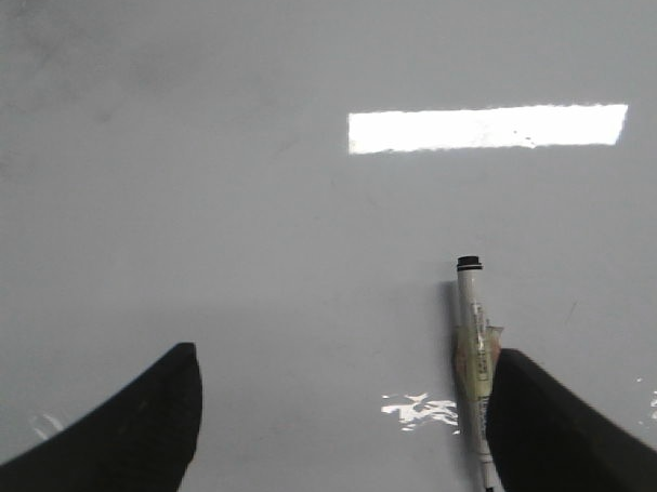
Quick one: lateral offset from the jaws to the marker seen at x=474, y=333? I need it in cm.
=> Right: 8 cm
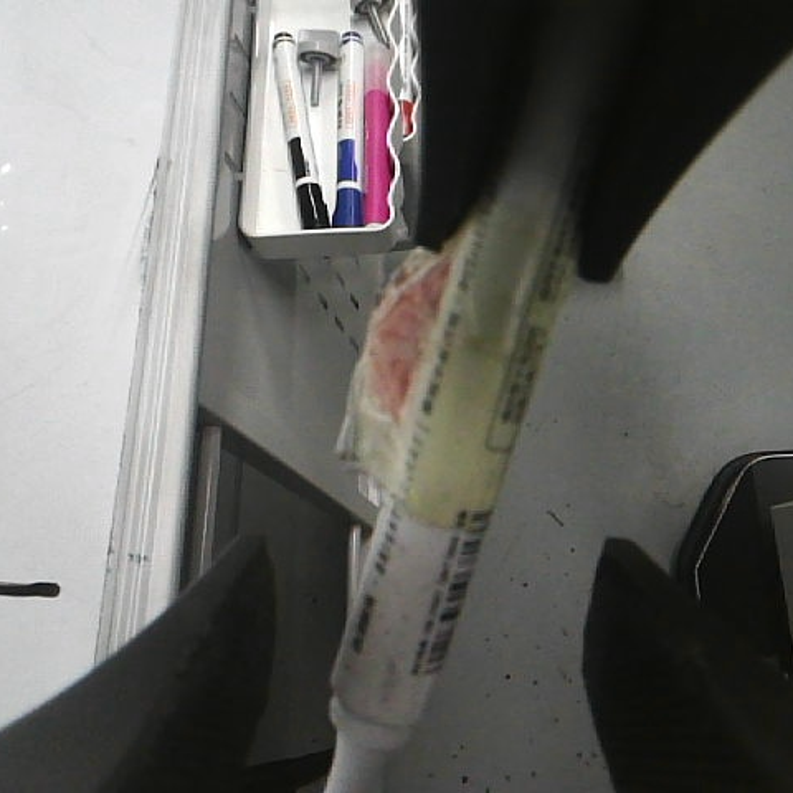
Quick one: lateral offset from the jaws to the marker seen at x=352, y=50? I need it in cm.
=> Left: 4 cm
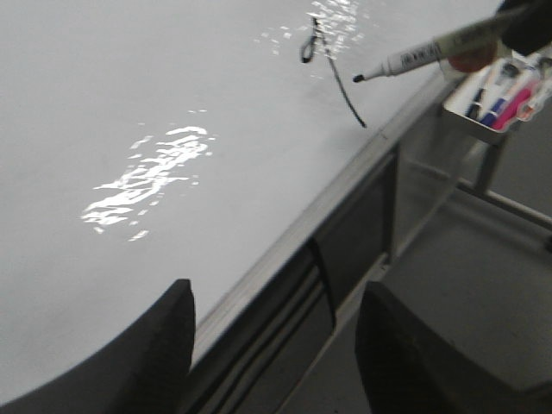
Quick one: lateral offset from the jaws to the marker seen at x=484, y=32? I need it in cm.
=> Right: 13 cm
